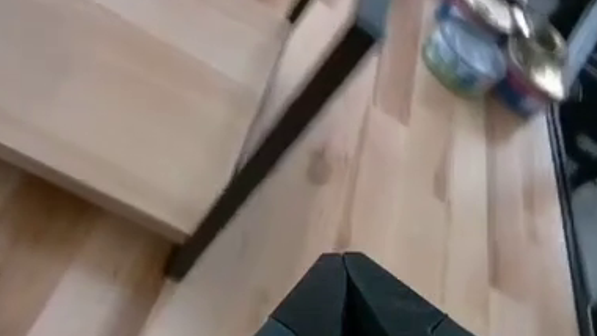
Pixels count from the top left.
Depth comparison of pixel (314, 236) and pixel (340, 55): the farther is pixel (314, 236).
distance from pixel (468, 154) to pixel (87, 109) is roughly 33.8 cm
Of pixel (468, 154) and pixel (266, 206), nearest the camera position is pixel (266, 206).
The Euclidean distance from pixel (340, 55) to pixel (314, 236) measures 19.1 cm.
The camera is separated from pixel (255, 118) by 29.7 cm.
